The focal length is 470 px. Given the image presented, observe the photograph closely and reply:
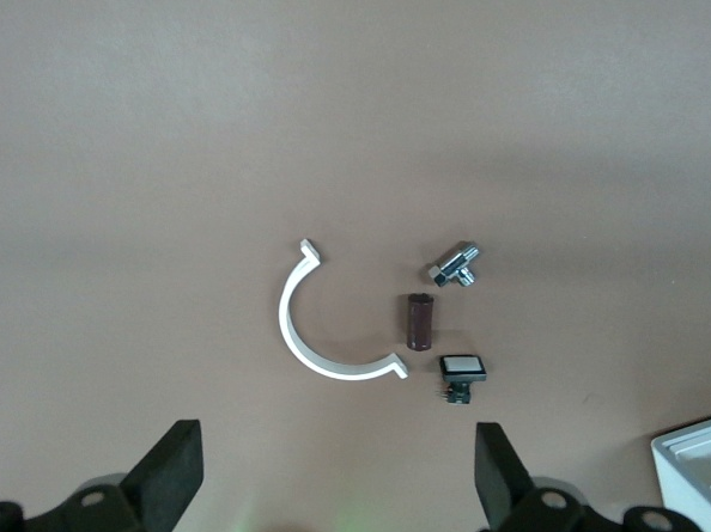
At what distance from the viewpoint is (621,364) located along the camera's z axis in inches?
22.39

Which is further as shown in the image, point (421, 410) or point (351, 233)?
point (421, 410)

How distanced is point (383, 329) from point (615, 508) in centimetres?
44.5

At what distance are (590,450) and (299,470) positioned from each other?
0.394m

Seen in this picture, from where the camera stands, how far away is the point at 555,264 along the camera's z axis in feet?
1.728

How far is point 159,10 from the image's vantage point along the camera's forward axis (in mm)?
446

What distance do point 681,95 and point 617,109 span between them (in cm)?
6.7

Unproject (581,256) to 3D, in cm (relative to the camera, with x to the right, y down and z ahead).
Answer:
(25.9, -1.1, 52.3)

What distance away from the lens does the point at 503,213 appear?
50.7 centimetres

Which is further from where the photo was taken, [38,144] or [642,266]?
[642,266]

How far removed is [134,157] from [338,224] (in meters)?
0.223

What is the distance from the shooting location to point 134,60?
1.508ft

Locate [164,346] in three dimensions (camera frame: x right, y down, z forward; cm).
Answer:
(-22.9, 9.6, 56.0)

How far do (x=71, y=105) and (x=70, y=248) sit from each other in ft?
0.501

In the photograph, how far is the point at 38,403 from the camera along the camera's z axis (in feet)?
1.924

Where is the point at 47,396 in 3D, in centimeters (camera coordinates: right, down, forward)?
(-38.5, 16.3, 58.3)

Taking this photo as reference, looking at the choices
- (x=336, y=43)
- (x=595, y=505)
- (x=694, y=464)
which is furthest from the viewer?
(x=595, y=505)

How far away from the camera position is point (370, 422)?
1.952 feet

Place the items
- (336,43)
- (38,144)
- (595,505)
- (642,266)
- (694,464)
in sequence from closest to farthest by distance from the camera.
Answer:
1. (336,43)
2. (38,144)
3. (642,266)
4. (694,464)
5. (595,505)

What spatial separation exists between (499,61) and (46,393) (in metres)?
0.654

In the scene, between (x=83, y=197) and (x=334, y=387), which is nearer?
(x=83, y=197)

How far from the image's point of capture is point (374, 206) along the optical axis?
1.658ft

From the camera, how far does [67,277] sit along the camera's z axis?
0.533 m
